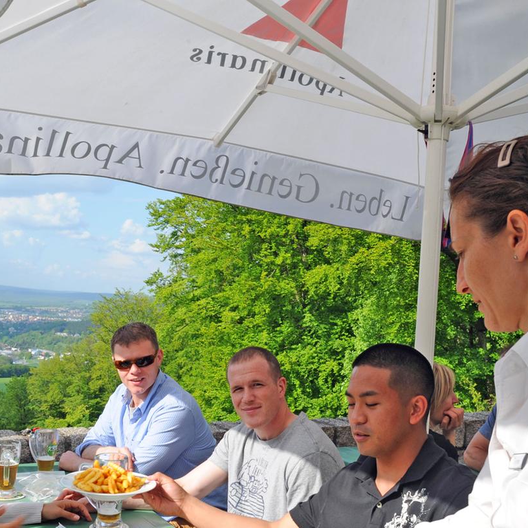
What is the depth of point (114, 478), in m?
2.875
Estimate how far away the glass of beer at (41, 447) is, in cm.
371.1
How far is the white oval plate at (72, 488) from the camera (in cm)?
279.1
